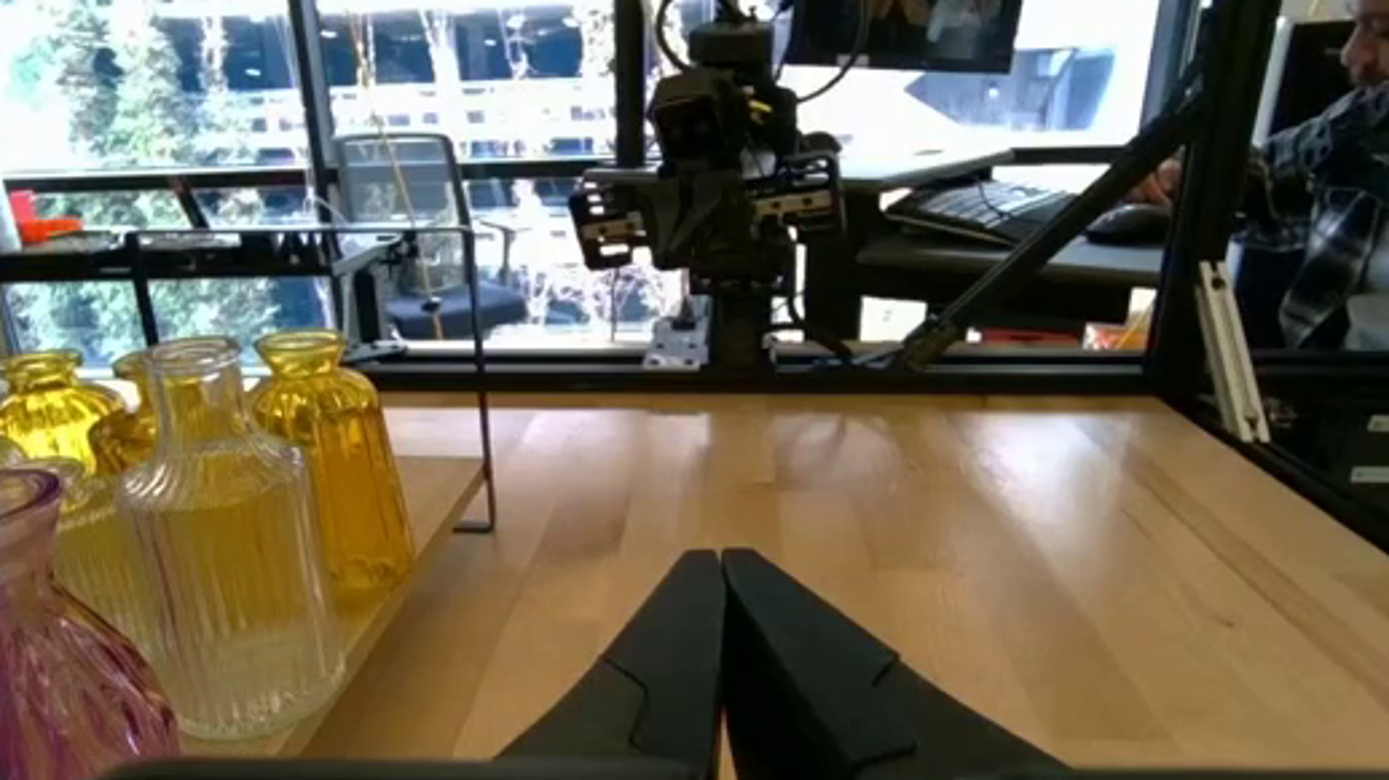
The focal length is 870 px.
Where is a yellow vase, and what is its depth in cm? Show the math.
Position in the image: (312, 400)
Opposite edges: (283, 333), (395, 582)
Size in the image = sqrt((395 - 283)^2 + (582 - 333)^2) = 273 px
True size ≈ 11.2 cm
Distance from the camera = focal length * true size / size in the image = 870 * 11.2 / 273 = 35.7 cm
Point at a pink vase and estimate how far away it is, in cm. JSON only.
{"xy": [63, 695], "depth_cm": 21.5}
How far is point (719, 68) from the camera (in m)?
0.583
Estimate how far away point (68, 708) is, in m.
0.215
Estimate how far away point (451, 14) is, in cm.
260.1
